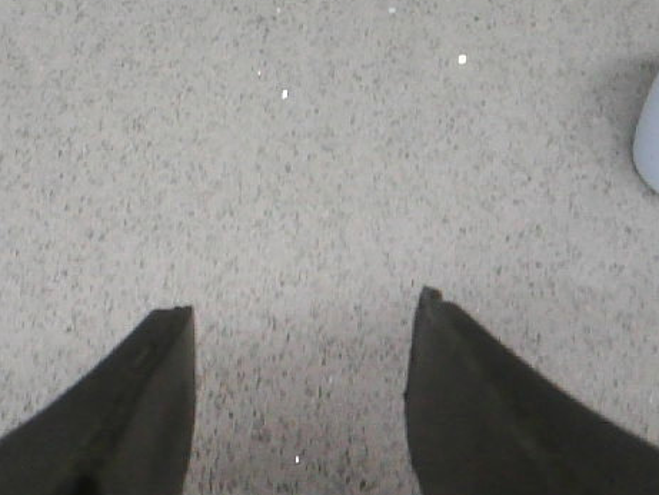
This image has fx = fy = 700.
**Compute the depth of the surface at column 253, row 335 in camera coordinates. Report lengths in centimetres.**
About 33.3 cm.

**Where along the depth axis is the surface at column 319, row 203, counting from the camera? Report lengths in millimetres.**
358 mm.

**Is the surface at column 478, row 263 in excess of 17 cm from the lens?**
Yes.

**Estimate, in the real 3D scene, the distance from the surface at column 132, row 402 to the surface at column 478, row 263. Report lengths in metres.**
Roughly 0.275 m.

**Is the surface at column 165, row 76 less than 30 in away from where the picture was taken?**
Yes.

